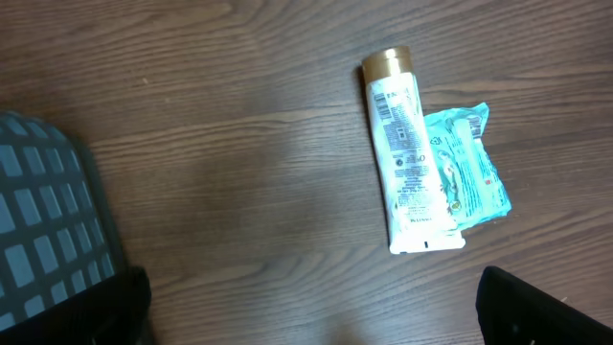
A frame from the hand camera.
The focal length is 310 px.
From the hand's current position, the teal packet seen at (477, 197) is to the right.
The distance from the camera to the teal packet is 31.9 centimetres.
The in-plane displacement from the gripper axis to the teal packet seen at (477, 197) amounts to 17.5 centimetres to the right and 9.1 centimetres down.
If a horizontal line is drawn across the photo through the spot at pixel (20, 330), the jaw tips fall above it.
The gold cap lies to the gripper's right.
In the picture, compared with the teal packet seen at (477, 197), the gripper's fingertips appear lower.
